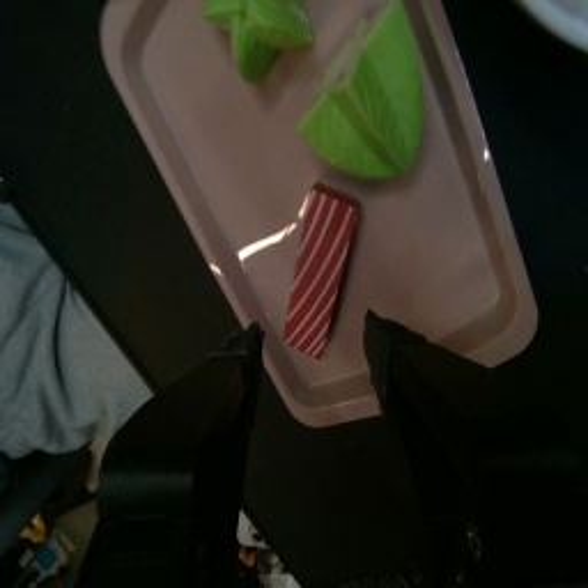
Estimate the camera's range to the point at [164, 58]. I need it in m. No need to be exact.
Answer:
0.20 metres
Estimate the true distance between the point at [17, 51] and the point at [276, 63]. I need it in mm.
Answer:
187 millimetres
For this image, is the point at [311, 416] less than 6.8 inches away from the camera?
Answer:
no
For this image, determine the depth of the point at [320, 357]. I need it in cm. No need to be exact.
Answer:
22 centimetres
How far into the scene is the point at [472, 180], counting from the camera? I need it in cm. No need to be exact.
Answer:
17 centimetres
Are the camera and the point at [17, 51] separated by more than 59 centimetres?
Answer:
no
